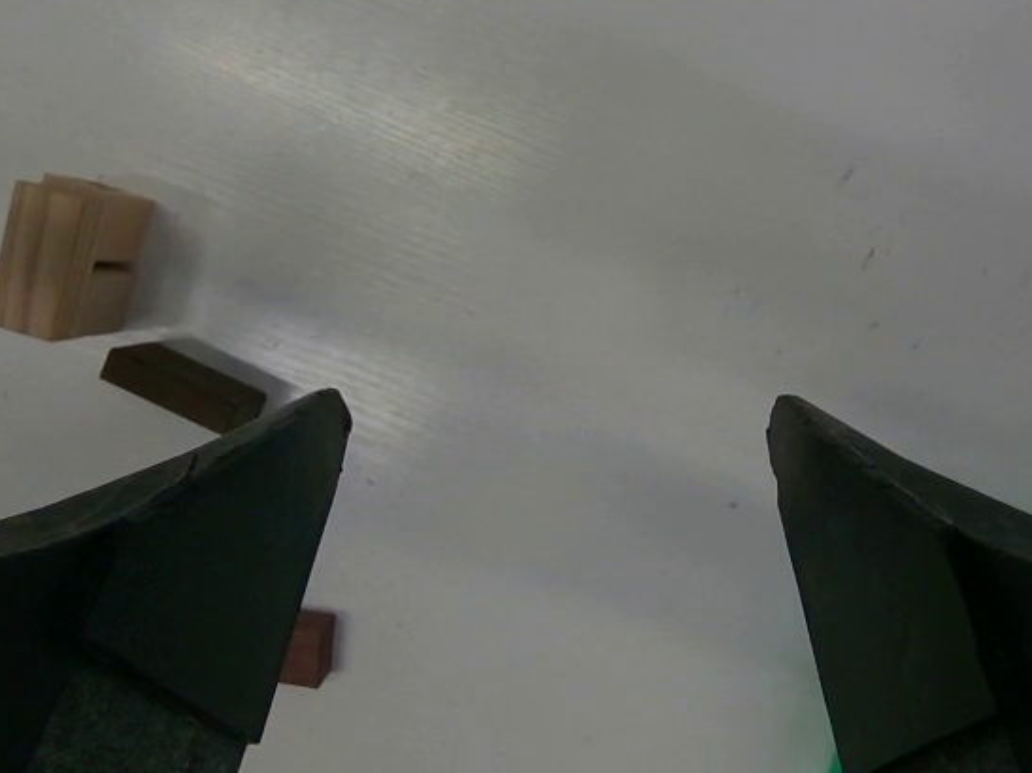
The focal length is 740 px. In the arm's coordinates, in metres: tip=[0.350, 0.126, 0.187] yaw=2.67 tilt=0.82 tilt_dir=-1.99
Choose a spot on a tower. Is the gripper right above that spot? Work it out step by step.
Tower: at (68, 255)
Spot straight below the gripper: (597, 336)
Offset right in the picture ≈ -0.207 m
Offset up in the picture ≈ 0.035 m
Picture right, in the arm's axes = (cos(yaw), sin(yaw)) = (cos(2.67), sin(2.67)) = (-0.891, 0.454)
Picture up, in the arm's axes = (-sin(yaw), cos(yaw)) = (-0.454, -0.891)
Move = offset right × picture right + offset up × picture up = -0.207 × (-0.891, 0.454) + 0.035 × (-0.454, -0.891) = (0.169, -0.125) m
New position = tip + move = (0.350, 0.126) + (0.169, -0.125) = (0.519, 0.001) m
Length of the move = √(0.169² + (-0.125)²) = 0.210 m
Lined up (within 0.02 m)? 0.210 ≥ 0.02, so no
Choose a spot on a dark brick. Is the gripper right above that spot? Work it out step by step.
Dark brick: at (182, 387)
Spot straight below the gripper: (597, 336)
Offset right in the picture ≈ -0.173 m
Offset up in the picture ≈ -0.020 m
Picture right, in the arm's axes = (cos(yaw), sin(yaw)) = (cos(2.67), sin(2.67)) = (-0.891, 0.454)
Picture up, in the arm's axes = (-sin(yaw), cos(yaw)) = (-0.454, -0.891)
Move = offset right × picture right + offset up × picture up = -0.173 × (-0.891, 0.454) + (-0.020) × (-0.454, -0.891) = (0.163, -0.061) m
New position = tip + move = (0.350, 0.126) + (0.163, -0.061) = (0.513, 0.065) m
Length of the move = √(0.163² + (-0.061)²) = 0.174 m
Lined up (within 0.02 m)? 0.174 ≥ 0.02, so no
